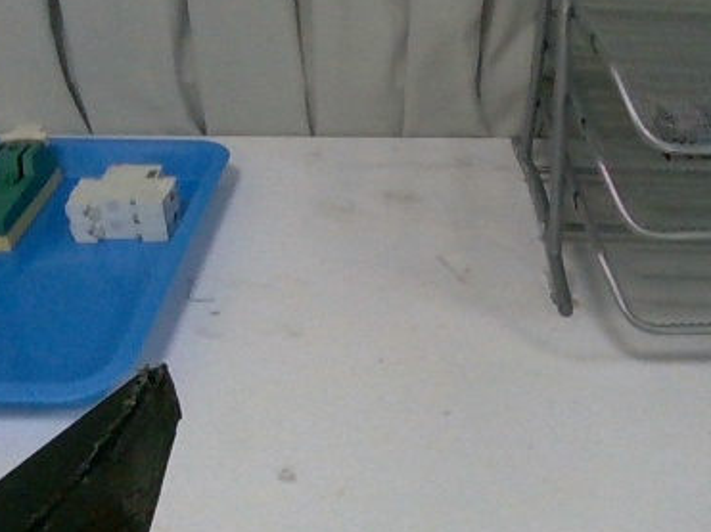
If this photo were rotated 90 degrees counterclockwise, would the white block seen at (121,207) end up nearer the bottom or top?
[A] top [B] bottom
B
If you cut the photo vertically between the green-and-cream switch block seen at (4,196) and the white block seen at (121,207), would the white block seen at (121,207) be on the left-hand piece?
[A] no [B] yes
A
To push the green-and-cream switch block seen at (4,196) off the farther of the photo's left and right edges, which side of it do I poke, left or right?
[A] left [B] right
A
